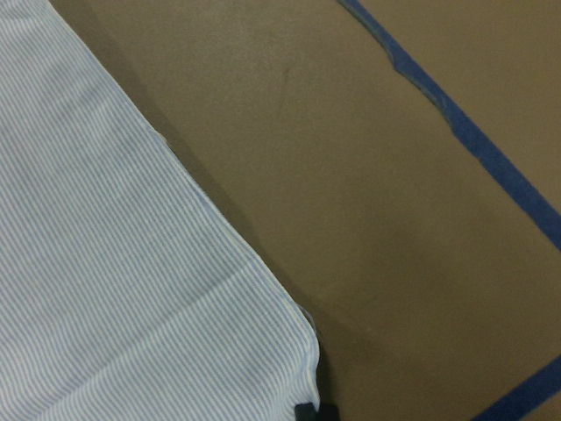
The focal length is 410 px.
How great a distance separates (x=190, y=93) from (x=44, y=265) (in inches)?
4.60

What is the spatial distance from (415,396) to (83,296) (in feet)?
0.53

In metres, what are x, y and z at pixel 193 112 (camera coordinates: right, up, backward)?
(-0.046, 0.050, -0.211)

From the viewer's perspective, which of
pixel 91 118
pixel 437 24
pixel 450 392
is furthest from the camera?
pixel 91 118

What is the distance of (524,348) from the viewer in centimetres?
16.7

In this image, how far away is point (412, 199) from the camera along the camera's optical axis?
185mm

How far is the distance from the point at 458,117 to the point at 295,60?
3.29 inches

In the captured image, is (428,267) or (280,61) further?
(280,61)

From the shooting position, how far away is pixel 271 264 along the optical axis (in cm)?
19.1

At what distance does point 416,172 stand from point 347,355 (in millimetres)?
88

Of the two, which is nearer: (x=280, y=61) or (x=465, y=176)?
(x=465, y=176)

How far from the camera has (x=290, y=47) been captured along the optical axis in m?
0.21

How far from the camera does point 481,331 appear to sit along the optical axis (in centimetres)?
17.1

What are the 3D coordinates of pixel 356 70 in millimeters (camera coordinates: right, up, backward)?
(37, 68, -199)

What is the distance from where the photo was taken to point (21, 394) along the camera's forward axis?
0.644ft

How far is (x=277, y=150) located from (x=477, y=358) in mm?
128

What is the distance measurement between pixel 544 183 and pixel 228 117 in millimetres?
149

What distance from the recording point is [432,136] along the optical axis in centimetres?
18.8

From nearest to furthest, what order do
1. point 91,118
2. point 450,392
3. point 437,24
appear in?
point 450,392 → point 437,24 → point 91,118

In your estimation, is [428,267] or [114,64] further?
[114,64]

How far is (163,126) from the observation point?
0.699 ft

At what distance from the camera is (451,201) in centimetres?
18.2

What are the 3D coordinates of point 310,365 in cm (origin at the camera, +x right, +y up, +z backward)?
(1.2, -6.7, -17.3)
